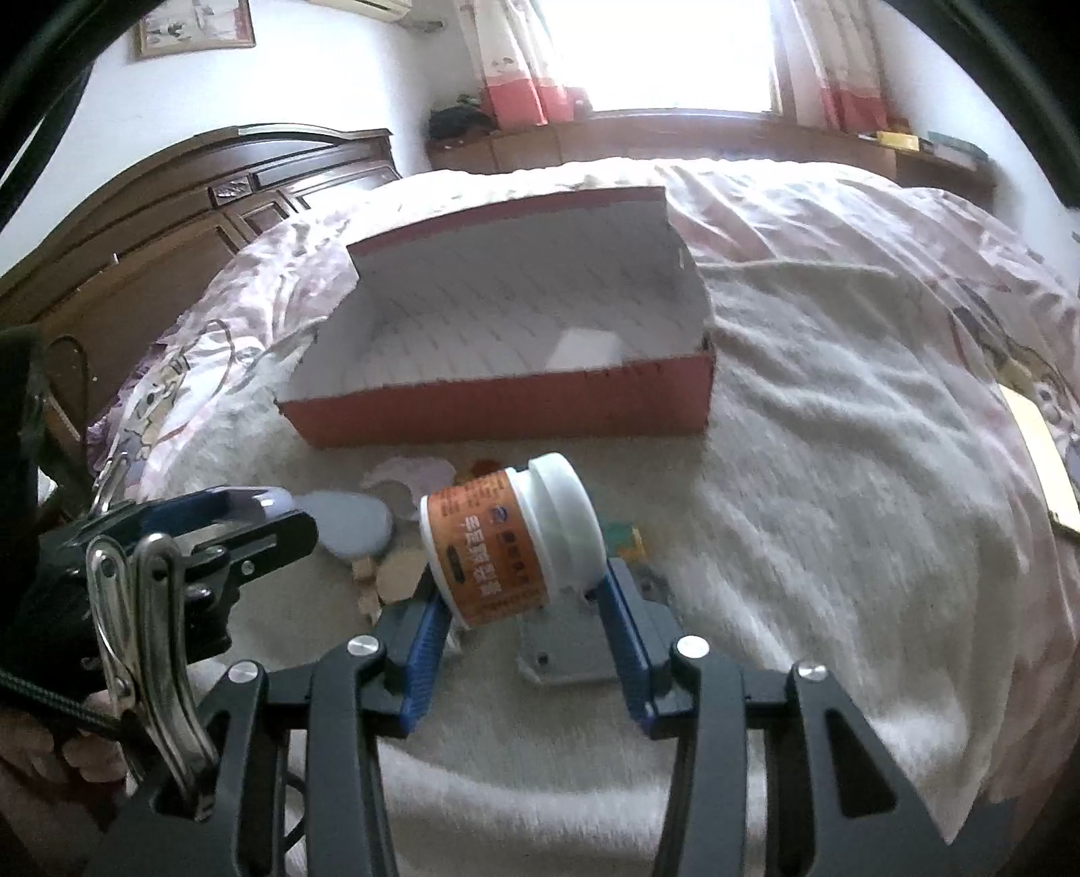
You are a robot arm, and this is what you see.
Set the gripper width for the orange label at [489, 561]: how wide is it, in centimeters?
2.2 centimeters
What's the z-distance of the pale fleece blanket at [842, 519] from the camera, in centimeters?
15.5 centimeters
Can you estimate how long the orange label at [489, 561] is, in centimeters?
3.6 centimeters
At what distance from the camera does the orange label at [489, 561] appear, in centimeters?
9.5 centimeters
